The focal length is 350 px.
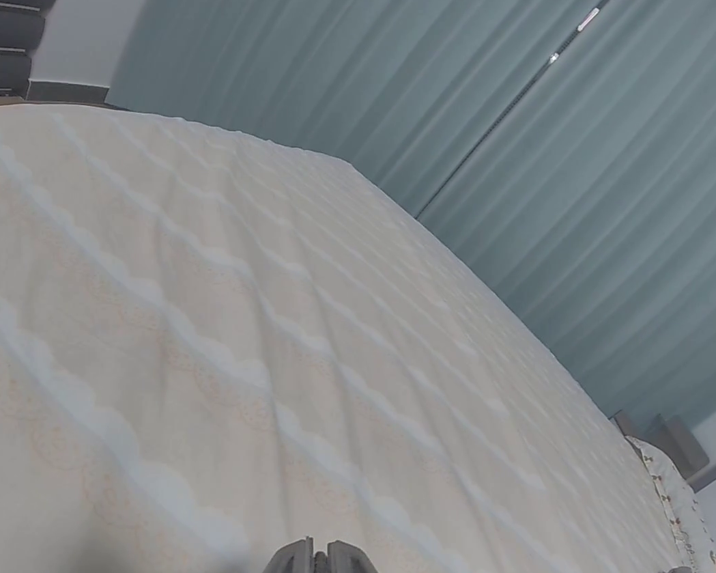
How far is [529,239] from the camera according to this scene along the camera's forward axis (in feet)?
4.428

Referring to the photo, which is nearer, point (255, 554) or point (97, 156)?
point (255, 554)

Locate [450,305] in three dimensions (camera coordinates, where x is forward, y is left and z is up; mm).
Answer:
(574, -149, -28)

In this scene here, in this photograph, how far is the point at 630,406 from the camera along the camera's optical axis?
1434mm

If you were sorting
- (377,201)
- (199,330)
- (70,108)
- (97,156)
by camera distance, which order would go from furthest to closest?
(377,201) → (70,108) → (97,156) → (199,330)

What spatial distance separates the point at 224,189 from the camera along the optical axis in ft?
1.198

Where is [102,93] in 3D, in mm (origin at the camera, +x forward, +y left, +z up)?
(1553, 1298, 1105)

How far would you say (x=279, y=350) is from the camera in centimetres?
21.7

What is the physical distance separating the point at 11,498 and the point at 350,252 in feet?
1.359

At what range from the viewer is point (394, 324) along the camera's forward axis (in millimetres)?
366

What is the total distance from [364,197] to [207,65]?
127.7cm

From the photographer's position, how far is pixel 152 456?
0.114 metres

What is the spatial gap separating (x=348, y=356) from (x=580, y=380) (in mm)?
1615

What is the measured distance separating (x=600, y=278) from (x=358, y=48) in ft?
4.251

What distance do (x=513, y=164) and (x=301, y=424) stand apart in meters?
1.383

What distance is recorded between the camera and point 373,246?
0.541 meters

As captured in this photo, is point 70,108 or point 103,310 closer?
point 103,310

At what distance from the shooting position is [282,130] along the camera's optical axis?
4.844 ft

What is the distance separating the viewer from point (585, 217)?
1275 millimetres

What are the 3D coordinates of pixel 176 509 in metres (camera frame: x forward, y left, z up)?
(0.103, 0.067, -0.081)

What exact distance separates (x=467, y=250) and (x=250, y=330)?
1315 mm

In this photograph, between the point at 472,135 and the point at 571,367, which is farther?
the point at 571,367

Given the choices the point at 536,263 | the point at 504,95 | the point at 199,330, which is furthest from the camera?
the point at 536,263
